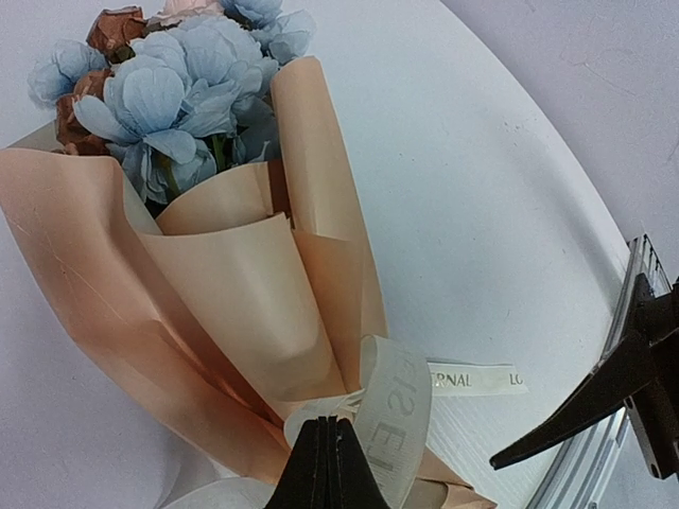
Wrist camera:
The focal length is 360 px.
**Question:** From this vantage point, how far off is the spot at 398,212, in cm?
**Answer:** About 28.4 centimeters.

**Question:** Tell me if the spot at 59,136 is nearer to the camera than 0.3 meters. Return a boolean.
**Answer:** True

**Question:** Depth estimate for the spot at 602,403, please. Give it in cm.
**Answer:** The spot at 602,403 sits about 9.9 centimeters away.

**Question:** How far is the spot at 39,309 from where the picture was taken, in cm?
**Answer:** Maybe 15.8 centimeters.

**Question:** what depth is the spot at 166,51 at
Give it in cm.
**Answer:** Somewhere near 12.8 centimeters.

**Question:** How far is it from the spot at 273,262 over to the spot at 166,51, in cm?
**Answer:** Best guess: 10.9 centimeters.

